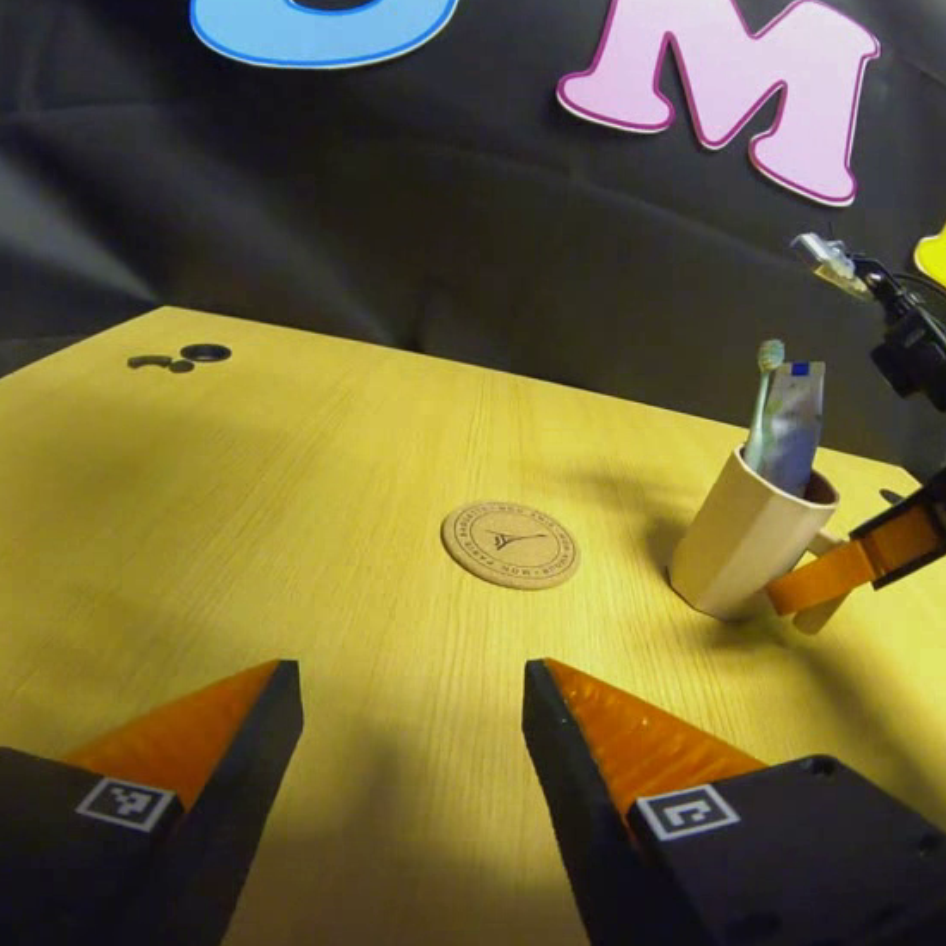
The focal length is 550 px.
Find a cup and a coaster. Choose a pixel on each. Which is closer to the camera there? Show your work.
Cup: at (757, 523), depth: about 26.5 cm
Coaster: at (504, 540), depth: about 33.6 cm
Depths: 26.5 < 33.6
Closer: cup
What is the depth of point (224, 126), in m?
0.49
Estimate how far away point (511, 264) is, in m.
0.57
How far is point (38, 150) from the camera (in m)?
0.46
